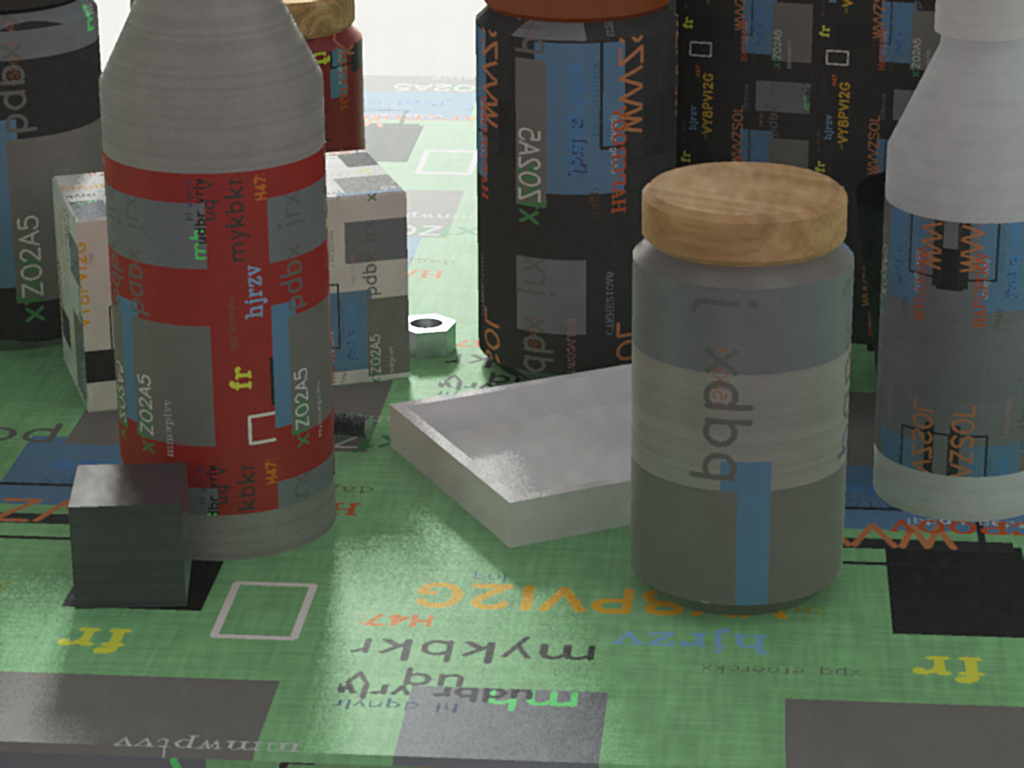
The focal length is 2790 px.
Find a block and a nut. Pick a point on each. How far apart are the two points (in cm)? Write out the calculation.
Block: pixel (130, 535), depth ≈ 80.9 cm
Nut: pixel (431, 336), depth ≈ 101.6 cm
Offset in the image plane ≈ 10.2 cm
Depth offset = 101.6 − 80.9 = 20.7 cm
Total distance = √(offset in the image plane² + depth offset²) = √(10.2² + 20.7²) = 23.1 cm
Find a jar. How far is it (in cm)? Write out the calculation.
Pixel: (740, 386)
Edge pixels: (734, 614), (746, 162)
Span in pixels = √((746 − 734)² + (614 − 162)²) = 452 px
True span ≈ 13.1 cm
Distance from the camera = focal length × true span ÷ span in pixels = 2790 × 13.1 ÷ 452 = 80.9 cm
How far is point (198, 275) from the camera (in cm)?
81.7
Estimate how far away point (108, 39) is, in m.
3.460
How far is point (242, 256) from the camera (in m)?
0.817
